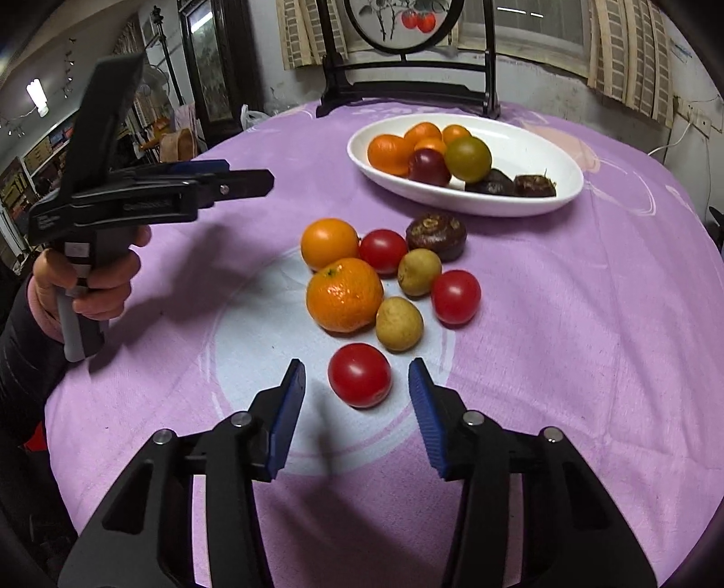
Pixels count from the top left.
Along the viewing direction, how far away is pixel <566, 145> (millimetres)? Return JSON.
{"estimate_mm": 276}
Along the viewing direction, how far away is pixel <325, 378> (millimetres)? Return JSON.
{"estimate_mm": 139}
Along the viewing direction, how far away is pixel <350, 392> (millimetres)? Return JSON.
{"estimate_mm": 113}
